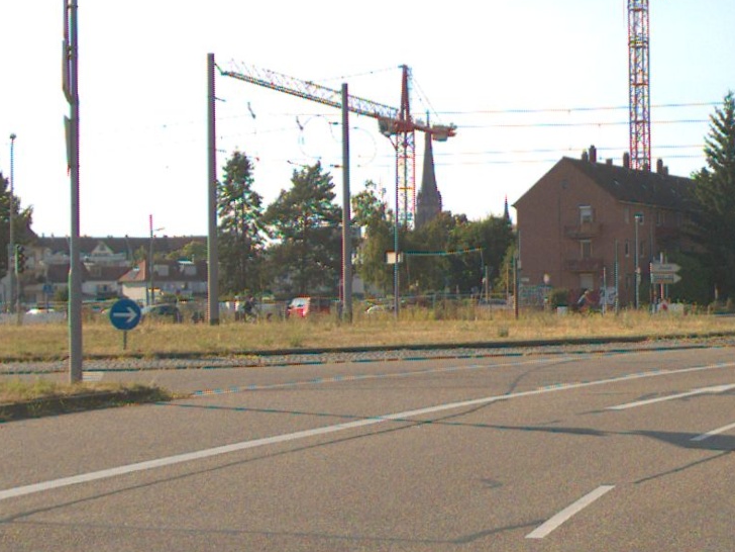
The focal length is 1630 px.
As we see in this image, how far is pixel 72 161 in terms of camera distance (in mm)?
22118

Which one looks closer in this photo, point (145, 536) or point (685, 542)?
point (685, 542)

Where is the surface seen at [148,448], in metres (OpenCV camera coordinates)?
(-2.03, 1.55, 15.81)

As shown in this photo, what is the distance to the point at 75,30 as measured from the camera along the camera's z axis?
22.2 meters

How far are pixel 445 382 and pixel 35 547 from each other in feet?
49.5

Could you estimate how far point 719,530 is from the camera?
1000 cm

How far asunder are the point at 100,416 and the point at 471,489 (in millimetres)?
8110

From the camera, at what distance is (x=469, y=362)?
29588 millimetres

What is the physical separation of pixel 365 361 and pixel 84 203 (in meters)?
9.18

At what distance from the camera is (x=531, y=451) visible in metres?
15.0

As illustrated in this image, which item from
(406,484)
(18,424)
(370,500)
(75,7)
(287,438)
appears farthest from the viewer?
(75,7)

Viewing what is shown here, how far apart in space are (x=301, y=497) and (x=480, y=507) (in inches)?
53.7

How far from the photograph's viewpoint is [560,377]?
25.3m

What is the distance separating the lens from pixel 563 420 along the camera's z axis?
18.2 meters

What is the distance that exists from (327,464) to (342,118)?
4840cm

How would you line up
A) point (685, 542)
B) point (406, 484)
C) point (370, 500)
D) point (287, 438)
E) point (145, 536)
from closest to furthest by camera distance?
point (685, 542)
point (145, 536)
point (370, 500)
point (406, 484)
point (287, 438)

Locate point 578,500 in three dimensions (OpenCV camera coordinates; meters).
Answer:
(1.49, 1.53, 11.53)

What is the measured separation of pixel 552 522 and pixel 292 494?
95.9 inches

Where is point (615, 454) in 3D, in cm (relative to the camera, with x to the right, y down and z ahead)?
(225, 156, 1479)

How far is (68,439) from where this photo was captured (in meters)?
16.9

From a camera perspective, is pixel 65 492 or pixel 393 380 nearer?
pixel 65 492

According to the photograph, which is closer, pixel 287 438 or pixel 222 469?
pixel 222 469

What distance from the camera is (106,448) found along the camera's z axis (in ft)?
51.9
